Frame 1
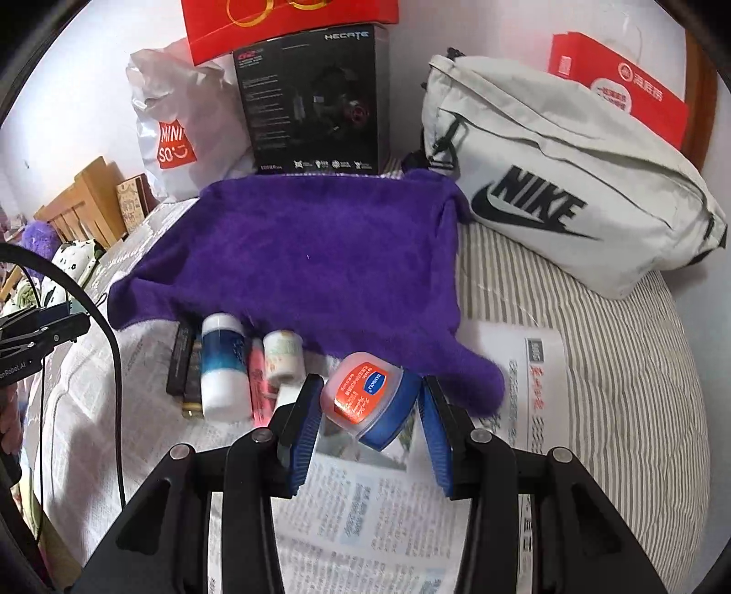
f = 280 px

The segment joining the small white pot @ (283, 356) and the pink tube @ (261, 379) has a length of 2.8 centimetres.
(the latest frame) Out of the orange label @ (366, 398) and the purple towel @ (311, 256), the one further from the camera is the purple towel.
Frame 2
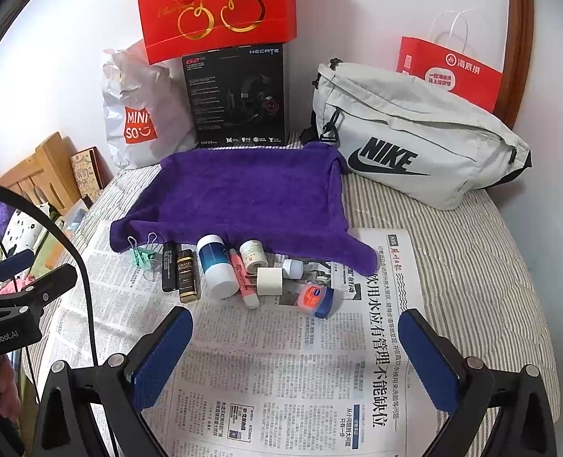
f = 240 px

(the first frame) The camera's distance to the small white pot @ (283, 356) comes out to 17.8 centimetres.
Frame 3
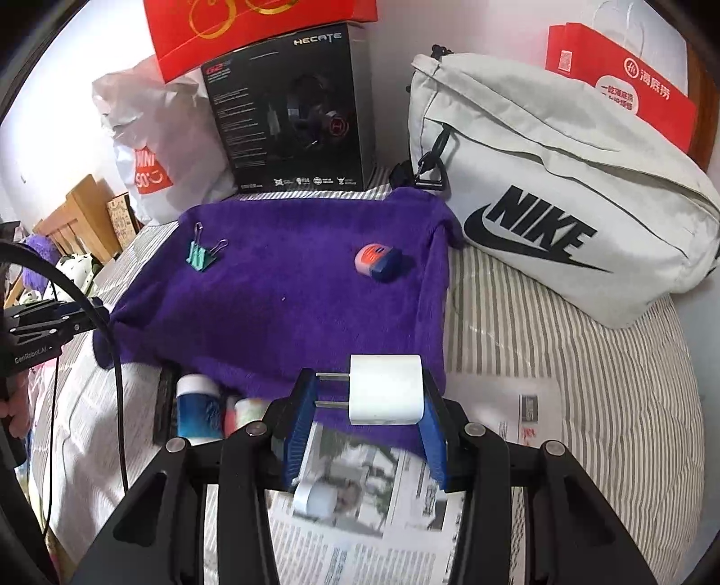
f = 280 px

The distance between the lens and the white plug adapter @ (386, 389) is 10.2 centimetres.
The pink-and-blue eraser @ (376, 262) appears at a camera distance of 23.5 centimetres.
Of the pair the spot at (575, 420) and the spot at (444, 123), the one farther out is the spot at (444, 123).
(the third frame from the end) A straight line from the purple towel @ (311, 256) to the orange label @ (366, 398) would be 19.5 centimetres long.
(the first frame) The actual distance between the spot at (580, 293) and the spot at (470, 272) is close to 12.8 centimetres.
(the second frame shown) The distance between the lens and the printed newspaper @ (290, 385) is 19.8 centimetres.
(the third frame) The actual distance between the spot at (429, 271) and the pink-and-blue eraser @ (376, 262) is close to 4.6 centimetres.
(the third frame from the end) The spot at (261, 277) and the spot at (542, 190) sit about 28.3 centimetres from each other.
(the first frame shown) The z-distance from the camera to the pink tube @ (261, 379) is 18.3 centimetres.
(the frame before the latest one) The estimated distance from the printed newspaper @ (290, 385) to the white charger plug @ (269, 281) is 11.3 centimetres.
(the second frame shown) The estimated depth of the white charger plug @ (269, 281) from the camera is 25.9 centimetres.
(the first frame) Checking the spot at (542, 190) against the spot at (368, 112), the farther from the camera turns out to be the spot at (368, 112).
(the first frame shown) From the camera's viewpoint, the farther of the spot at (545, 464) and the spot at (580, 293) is the spot at (580, 293).
